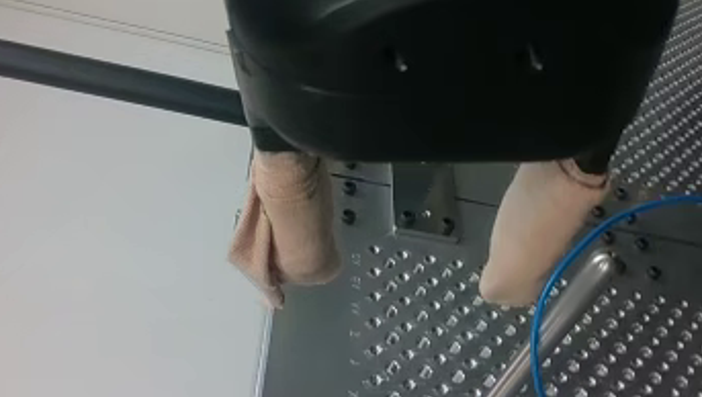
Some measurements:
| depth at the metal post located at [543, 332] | 26.2 cm |
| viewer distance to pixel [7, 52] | 52.8 cm |
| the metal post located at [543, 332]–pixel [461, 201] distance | 22.8 cm |
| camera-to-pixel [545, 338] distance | 26.1 cm |
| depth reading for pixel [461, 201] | 48.3 cm |
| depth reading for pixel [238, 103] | 56.0 cm |
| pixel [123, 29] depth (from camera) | 155.8 cm |
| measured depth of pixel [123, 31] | 156.1 cm |
